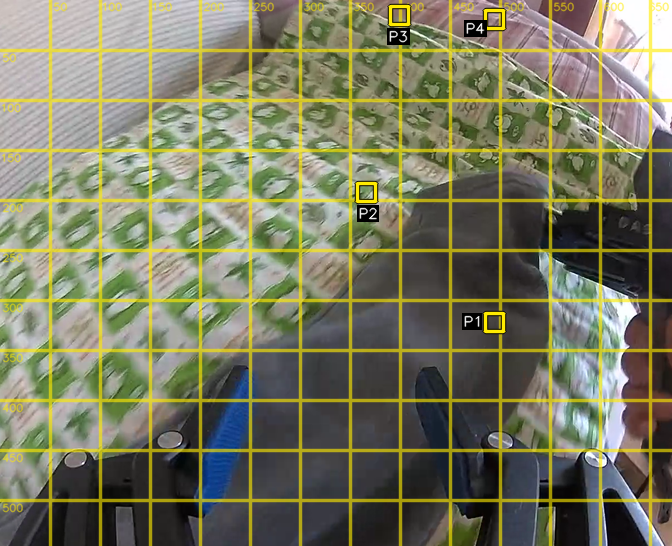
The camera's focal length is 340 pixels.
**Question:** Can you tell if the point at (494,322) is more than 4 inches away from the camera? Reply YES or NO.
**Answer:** YES

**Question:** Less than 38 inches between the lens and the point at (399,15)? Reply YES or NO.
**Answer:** YES

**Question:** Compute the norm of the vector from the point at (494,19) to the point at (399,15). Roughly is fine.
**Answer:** About 6 inches.

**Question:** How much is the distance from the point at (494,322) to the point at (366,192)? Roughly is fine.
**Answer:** Around 6 inches.

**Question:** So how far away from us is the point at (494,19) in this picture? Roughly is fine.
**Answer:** Depth: 15 inches.

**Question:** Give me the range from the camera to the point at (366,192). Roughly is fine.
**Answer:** It's about 12 inches away.

